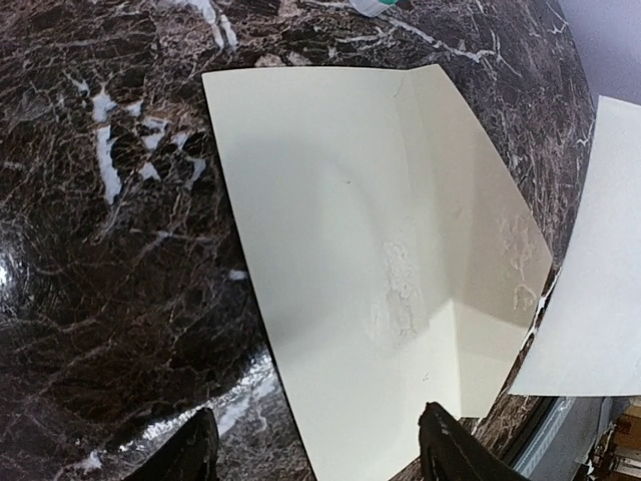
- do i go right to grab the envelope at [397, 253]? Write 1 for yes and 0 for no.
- 1
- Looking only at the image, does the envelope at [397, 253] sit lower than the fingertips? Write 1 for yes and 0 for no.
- 0.
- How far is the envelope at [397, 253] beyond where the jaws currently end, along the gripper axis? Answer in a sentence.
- The approach-axis offset between the TCP and the envelope at [397, 253] is 8.3 centimetres.
